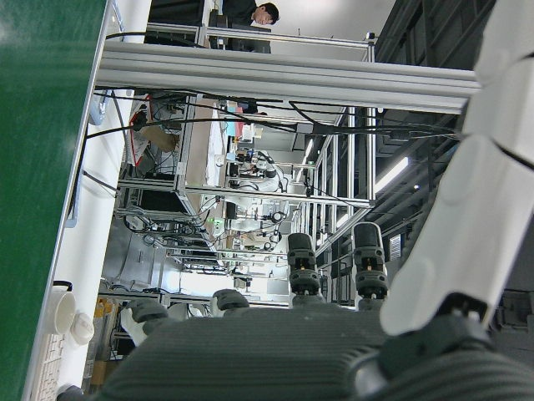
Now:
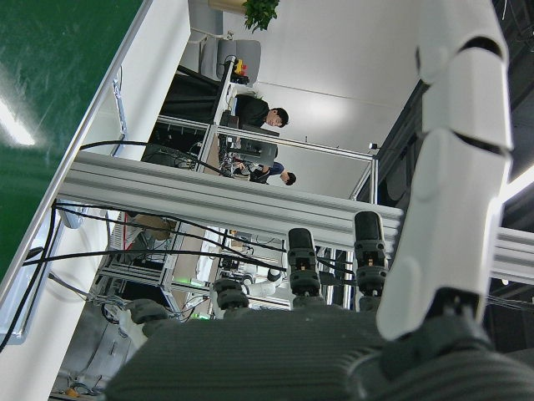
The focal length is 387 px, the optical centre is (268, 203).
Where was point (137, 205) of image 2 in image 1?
[155, 82]
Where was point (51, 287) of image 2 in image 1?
[86, 184]
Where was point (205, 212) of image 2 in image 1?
[214, 82]
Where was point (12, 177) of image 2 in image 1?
[74, 45]
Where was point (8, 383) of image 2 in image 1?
[69, 260]
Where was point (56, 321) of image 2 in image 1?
[95, 213]
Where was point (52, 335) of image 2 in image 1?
[95, 225]
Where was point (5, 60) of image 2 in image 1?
out of view
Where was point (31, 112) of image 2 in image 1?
out of view
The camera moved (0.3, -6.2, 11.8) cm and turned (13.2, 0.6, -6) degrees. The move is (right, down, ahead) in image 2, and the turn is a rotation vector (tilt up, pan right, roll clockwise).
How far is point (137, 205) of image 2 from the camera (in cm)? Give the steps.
Match in image 1: (155, 82)
Lens distortion: small
With the camera's turn undone = (155, 82) rotated by (-13.2, -0.6, 6) degrees = (164, 164)
Disparity in y = 164 − 205 = -41 px
Pixels from centre = 164 − 203 = -39 px
Depth = (focal length × move down − pixels from centre × move ahead) ÷ disparity = (387 × (-6.2) − (-39) × 11.8) ÷ (-41) = (-2399.4 − (-460.2)) ÷ (-41) = -1939.2 ÷ (-41) = 47.3 cm
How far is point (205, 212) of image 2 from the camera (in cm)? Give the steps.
Match in image 1: (214, 82)
Lens distortion: small
With the camera's turn undone = (214, 82) rotated by (-13.2, -0.6, 6) degrees = (220, 170)
Disparity in y = 170 − 212 = -42 px
Pixels from centre = 170 − 203 = -33 px
Depth = (focal length × move down − pixels from centre × move ahead) ÷ disparity = (387 × (-6.2) − (-33) × 11.8) ÷ (-42) = (-2399.4 − (-389.4)) ÷ (-42) = -2010 ÷ (-42) = 47.9 cm
